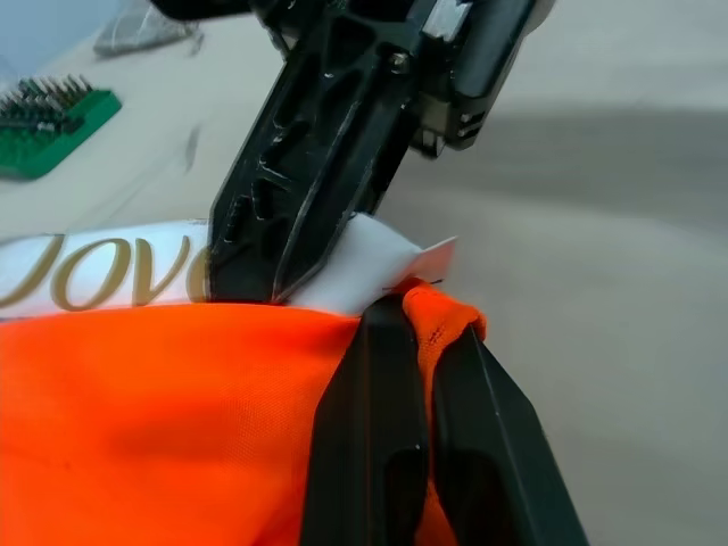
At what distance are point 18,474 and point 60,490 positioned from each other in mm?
13

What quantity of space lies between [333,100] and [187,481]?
0.087m

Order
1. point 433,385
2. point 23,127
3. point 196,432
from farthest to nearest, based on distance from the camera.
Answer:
point 23,127, point 196,432, point 433,385

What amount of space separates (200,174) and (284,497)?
23.5cm

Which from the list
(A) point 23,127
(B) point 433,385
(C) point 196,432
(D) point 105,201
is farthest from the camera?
(A) point 23,127

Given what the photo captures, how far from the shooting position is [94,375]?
3.97 inches

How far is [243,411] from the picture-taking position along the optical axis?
89mm

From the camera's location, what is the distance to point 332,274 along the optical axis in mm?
96

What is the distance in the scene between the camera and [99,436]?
0.326 ft

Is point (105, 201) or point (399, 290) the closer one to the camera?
point (399, 290)

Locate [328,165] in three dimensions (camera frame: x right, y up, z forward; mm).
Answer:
(-7, 24, 98)

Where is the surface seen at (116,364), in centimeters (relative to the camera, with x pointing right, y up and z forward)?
(-5.5, -2.0, 10.0)

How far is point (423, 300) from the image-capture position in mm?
84

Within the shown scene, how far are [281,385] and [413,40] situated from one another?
7.7 centimetres

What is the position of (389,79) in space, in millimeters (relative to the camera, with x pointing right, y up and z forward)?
(6, 43, 98)

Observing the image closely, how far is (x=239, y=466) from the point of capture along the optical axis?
8.8 cm

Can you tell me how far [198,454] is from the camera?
91 millimetres

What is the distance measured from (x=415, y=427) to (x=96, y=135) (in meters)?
0.409

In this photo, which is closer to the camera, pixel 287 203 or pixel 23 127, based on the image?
pixel 287 203

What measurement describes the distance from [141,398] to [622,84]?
231mm

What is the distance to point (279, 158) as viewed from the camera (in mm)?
104

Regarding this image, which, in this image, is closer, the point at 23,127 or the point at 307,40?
the point at 307,40

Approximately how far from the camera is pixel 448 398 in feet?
0.215
